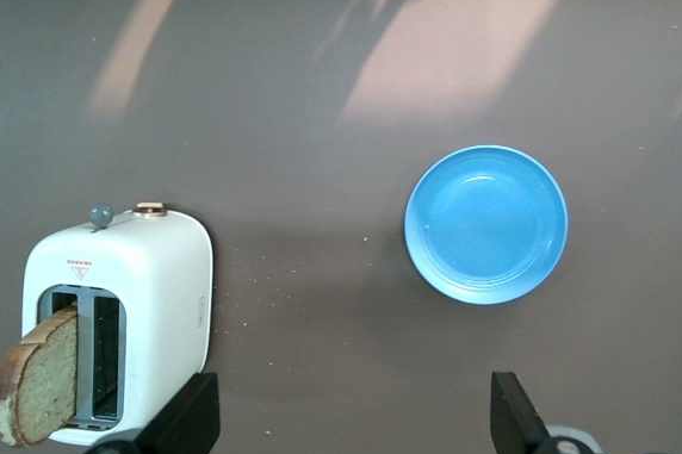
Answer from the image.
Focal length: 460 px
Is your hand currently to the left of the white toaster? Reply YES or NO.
NO
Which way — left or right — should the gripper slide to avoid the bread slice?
right
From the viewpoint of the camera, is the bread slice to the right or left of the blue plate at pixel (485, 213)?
left
